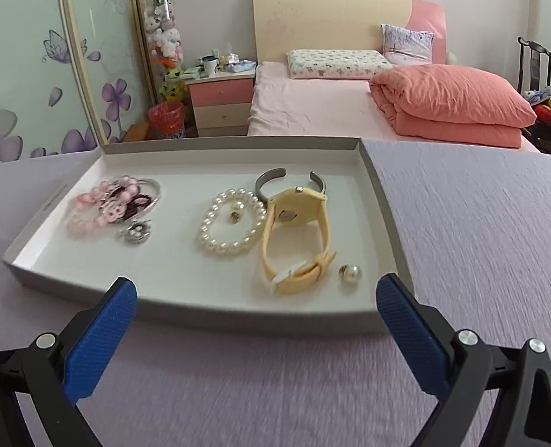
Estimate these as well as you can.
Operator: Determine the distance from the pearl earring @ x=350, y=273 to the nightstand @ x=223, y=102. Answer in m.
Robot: 1.825 m
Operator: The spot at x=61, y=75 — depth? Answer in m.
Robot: 0.992 m
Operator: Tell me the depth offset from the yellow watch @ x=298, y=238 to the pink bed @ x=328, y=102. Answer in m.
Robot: 1.021 m
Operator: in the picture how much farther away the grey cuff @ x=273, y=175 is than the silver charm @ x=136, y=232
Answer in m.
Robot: 0.052 m
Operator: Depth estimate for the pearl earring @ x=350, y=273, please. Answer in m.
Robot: 0.196 m
